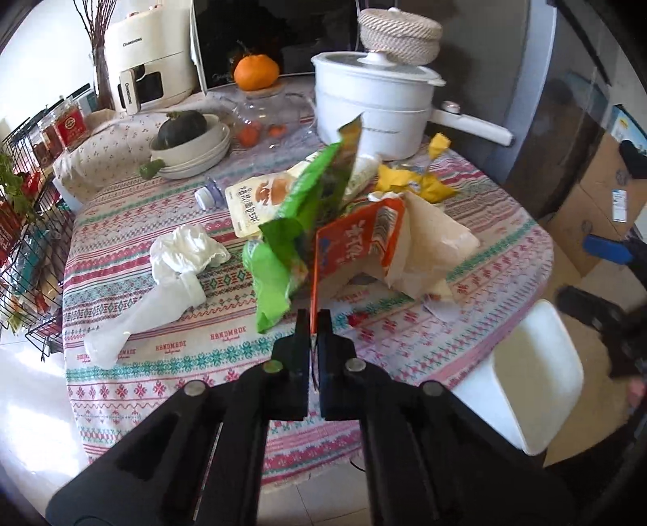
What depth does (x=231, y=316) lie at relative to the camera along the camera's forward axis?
25.3 centimetres

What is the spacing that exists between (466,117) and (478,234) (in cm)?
25.6

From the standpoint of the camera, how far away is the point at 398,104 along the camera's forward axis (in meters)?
0.318

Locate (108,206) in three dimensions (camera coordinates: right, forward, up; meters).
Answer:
(-0.414, 0.367, 0.098)

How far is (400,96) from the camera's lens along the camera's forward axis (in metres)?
0.305

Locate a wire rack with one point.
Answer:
(24,227)

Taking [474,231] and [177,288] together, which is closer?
[177,288]

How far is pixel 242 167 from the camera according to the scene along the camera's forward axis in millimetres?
418

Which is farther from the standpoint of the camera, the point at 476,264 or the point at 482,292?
the point at 476,264

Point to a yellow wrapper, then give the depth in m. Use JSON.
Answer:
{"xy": [417, 182], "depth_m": 0.298}

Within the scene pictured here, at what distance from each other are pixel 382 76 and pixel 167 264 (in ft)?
1.243

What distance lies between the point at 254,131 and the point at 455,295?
1.456ft

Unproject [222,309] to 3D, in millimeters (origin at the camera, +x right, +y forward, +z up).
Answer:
(-101, 258, -60)

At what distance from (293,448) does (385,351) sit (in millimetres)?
131

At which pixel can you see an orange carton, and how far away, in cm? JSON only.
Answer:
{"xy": [356, 243], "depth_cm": 15.3}

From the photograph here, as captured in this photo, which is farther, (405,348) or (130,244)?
(130,244)

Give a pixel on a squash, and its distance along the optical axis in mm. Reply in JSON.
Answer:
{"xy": [186, 138], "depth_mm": 367}

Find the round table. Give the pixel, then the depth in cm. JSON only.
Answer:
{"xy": [170, 348], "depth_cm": 22.4}

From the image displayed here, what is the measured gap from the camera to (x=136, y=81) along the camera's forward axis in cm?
34.0

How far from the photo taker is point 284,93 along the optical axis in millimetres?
395

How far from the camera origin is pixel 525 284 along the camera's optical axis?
0.263 meters

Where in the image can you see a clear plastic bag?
[142, 320]

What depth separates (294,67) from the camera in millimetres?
431
